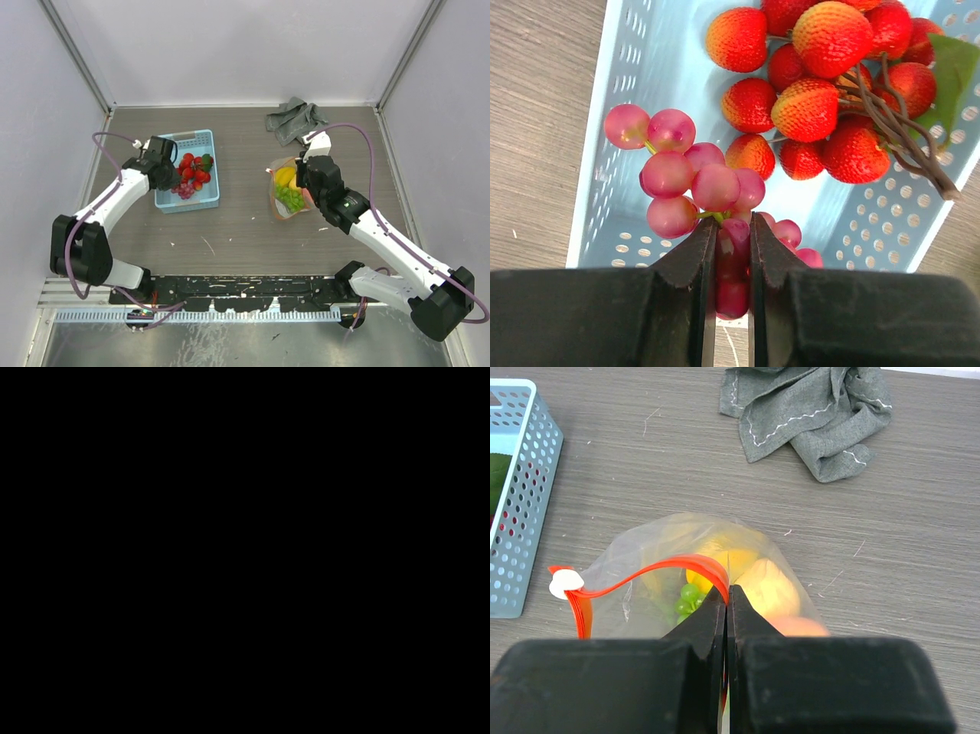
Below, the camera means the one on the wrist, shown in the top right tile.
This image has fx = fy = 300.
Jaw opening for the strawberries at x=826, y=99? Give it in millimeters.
About 35 millimeters across.
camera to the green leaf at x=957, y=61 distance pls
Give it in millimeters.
172 millimeters or so.
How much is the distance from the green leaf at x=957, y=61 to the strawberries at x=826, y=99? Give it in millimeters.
Just about 85 millimeters.
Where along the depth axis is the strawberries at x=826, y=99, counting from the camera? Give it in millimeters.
Approximately 159 millimeters.
